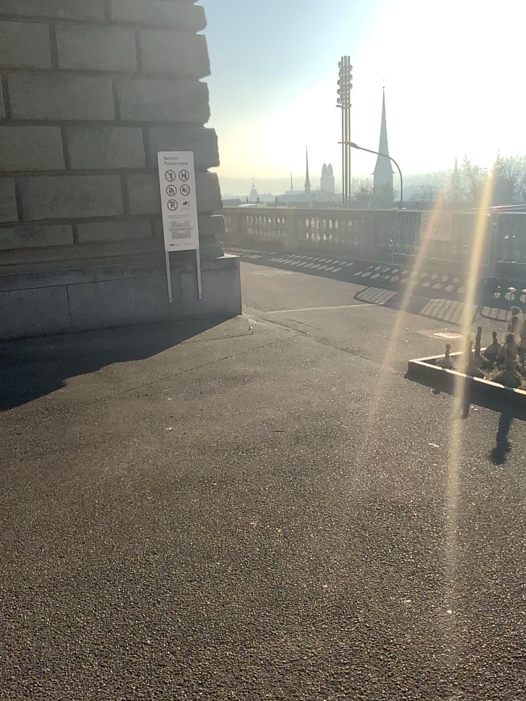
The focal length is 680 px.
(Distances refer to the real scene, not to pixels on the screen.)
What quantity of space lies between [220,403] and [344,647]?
2677mm

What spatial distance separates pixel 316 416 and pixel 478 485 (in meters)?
1.34

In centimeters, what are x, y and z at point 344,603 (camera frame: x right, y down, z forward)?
(30, 93, 253)

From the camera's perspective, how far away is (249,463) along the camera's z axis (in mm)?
3841

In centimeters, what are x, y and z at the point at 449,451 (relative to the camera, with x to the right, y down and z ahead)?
(89, 48, 324)

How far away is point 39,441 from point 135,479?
3.00 feet

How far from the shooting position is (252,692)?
82.6 inches

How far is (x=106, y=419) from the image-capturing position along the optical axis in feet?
15.0

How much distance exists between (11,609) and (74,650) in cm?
39

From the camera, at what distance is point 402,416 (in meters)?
4.52

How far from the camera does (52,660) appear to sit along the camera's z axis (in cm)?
227

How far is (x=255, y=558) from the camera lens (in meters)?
2.85

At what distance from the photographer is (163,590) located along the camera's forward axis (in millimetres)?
2633

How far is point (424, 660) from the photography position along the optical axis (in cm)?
222

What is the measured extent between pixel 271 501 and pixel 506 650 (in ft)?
4.51

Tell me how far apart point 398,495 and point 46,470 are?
1.93 meters

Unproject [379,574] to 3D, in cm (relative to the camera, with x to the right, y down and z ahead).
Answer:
(46, 89, 271)

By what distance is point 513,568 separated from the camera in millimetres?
2727
